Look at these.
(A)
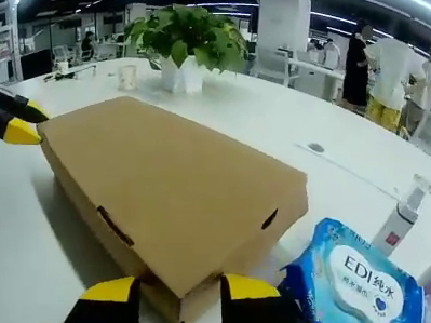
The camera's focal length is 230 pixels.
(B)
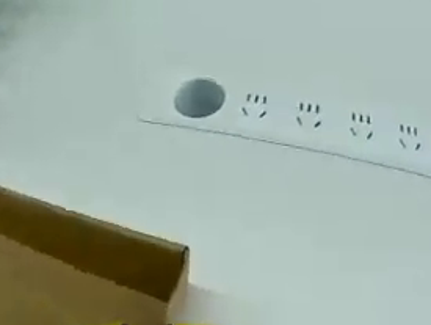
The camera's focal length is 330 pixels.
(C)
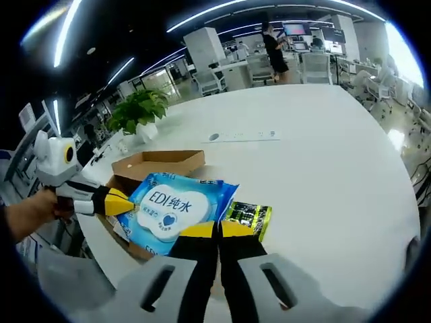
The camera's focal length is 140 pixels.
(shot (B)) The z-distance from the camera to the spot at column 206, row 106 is 257 millimeters.
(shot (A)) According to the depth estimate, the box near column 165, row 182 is 158 millimeters from the camera.
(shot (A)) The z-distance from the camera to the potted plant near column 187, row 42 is 581 millimeters.
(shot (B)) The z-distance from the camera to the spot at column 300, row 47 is 287 millimeters.
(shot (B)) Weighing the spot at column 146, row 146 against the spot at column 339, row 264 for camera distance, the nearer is the spot at column 339, row 264.
